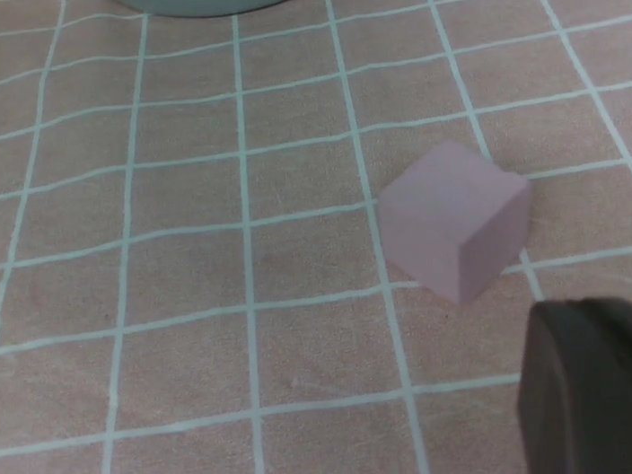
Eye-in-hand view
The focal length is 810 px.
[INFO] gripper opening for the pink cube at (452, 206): 50 mm
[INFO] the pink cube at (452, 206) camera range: 255 mm
